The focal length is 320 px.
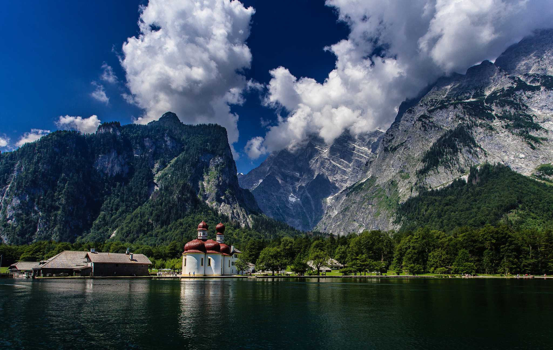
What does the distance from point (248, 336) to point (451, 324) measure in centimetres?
1901

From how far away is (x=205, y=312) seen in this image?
35.1 metres

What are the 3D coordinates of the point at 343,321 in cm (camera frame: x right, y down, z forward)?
(660, 1444, 3130)

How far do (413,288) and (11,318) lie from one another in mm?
63217

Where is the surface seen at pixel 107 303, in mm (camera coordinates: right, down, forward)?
(-22069, 16812, 41406)

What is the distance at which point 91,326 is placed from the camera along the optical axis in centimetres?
2822

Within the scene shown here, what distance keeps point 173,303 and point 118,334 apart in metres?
16.5

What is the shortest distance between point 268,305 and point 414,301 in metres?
20.5

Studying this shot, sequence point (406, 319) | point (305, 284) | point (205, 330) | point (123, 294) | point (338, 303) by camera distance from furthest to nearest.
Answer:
point (305, 284) → point (123, 294) → point (338, 303) → point (406, 319) → point (205, 330)

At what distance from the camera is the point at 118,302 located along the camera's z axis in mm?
42969

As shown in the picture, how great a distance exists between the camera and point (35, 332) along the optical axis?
85.1 ft

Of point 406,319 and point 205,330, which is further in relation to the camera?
point 406,319

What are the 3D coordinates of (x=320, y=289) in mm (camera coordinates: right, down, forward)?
(8399, 21940, 60656)

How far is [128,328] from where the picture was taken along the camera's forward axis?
90.5 ft

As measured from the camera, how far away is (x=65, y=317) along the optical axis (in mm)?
31750

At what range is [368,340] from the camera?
80.1ft

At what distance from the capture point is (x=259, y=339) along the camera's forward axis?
2447 centimetres

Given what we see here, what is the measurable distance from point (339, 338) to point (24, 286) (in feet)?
236

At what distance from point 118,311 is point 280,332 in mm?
20058

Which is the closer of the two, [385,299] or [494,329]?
[494,329]

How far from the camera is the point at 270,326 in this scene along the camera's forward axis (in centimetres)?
2911

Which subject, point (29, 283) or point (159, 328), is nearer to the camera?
point (159, 328)

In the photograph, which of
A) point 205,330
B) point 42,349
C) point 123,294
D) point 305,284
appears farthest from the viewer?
point 305,284
